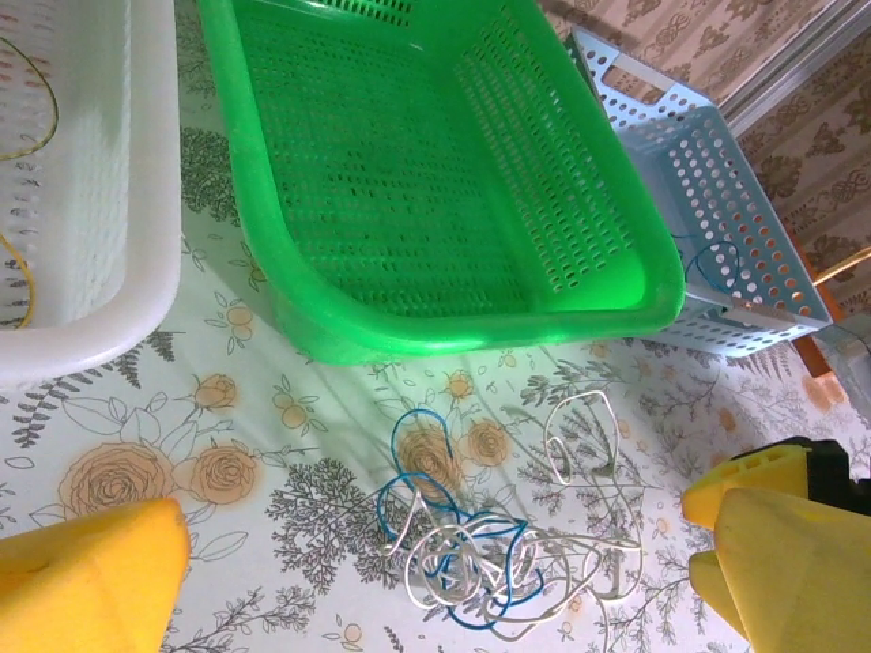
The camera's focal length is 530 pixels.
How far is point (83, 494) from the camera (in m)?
0.209
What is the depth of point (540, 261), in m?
0.398
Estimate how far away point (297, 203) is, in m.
0.329
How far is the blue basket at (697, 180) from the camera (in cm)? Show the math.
Actual size ≈ 29.9 cm
Edge pixels: (650, 68), (748, 353)
Size in pixels = √((748 − 650)² + (353 − 68)²) = 301 px
Distance = focal length × actual size ÷ size in pixels = 530 × 29.9 ÷ 301 = 52.6 cm
